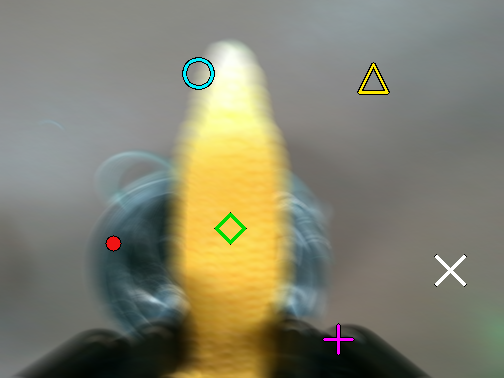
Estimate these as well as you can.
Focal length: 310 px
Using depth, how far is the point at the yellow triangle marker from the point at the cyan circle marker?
The distance from the point at the yellow triangle marker to the point at the cyan circle marker is 21.2 cm.

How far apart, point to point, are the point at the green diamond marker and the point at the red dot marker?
The point at the red dot marker lies at a distance from the point at the green diamond marker of about 24.1 cm.

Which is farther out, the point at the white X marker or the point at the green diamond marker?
Checking the point at the white X marker against the point at the green diamond marker, the farther from the camera turns out to be the point at the white X marker.

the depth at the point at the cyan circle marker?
As far as I can tell, the point at the cyan circle marker is 37.0 cm from the camera.

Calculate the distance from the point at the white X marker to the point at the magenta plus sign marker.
The point at the white X marker and the point at the magenta plus sign marker sit about 42.9 cm from each other.

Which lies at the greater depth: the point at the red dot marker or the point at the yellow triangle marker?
Given the point at the red dot marker and the point at the yellow triangle marker, the farther one from the lens is the point at the yellow triangle marker.

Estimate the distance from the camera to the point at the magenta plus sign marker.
The camera is separated from the point at the magenta plus sign marker by 10.7 cm.

